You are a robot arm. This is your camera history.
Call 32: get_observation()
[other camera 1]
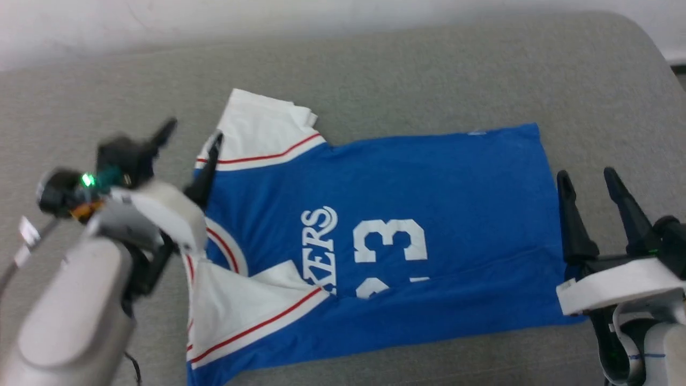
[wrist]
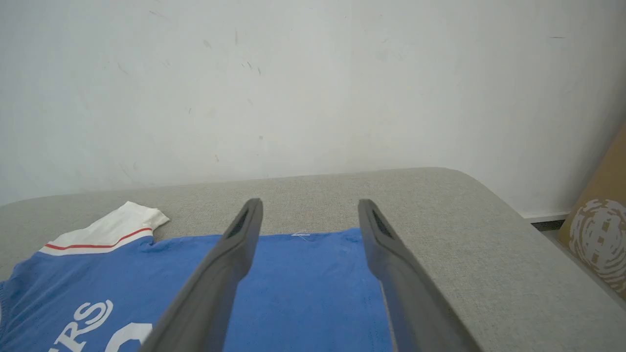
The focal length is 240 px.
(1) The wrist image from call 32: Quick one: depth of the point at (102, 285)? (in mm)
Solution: 273 mm
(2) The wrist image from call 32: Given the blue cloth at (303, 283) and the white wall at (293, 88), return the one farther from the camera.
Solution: The white wall
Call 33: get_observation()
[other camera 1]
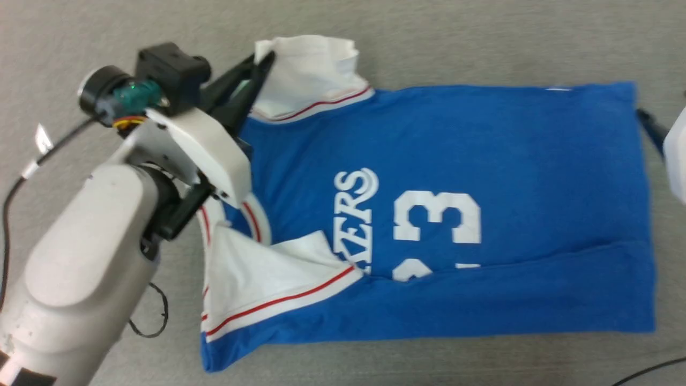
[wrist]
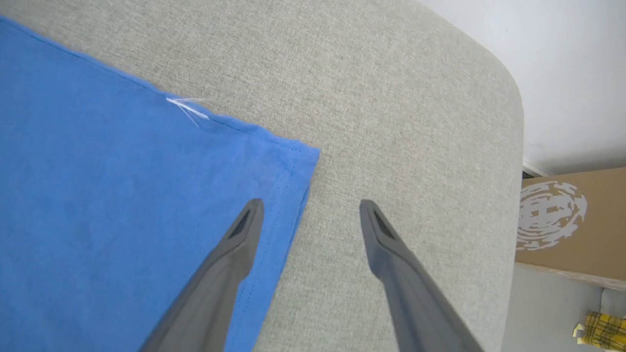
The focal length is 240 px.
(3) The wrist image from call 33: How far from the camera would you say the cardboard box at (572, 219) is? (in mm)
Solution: 549 mm
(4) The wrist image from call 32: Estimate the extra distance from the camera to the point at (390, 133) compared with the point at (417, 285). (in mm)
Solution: 532 mm
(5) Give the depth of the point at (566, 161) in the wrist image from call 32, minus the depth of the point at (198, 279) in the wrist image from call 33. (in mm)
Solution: 570 mm
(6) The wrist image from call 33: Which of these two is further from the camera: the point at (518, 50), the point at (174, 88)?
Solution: The point at (518, 50)
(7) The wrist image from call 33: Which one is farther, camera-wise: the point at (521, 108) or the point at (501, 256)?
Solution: The point at (521, 108)
